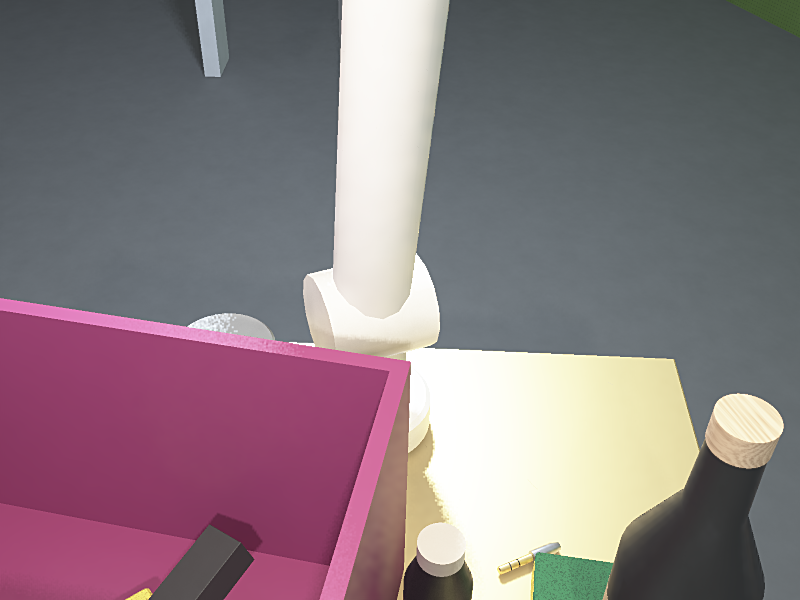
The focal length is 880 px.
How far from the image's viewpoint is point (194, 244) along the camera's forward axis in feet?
7.065

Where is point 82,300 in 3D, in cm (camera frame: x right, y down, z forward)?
(-71.2, 0.1, 198.3)

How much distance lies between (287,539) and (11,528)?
224 millimetres

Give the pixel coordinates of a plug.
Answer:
(529,557)

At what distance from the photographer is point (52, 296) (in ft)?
6.537

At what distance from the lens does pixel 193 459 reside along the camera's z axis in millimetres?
627

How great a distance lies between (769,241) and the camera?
7.232 feet

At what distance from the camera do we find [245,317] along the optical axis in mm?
710

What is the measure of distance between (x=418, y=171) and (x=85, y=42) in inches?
110.74

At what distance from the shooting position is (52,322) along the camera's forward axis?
56.6cm

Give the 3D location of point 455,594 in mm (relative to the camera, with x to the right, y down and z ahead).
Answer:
(34, 182, 547)

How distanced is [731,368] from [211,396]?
4.958 feet

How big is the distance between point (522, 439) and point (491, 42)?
2545mm

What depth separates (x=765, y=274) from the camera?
2.100 m

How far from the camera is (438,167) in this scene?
2449 millimetres

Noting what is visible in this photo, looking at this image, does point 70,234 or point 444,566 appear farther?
point 70,234

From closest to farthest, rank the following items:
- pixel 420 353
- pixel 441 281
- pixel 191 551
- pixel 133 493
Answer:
pixel 191 551 < pixel 133 493 < pixel 420 353 < pixel 441 281
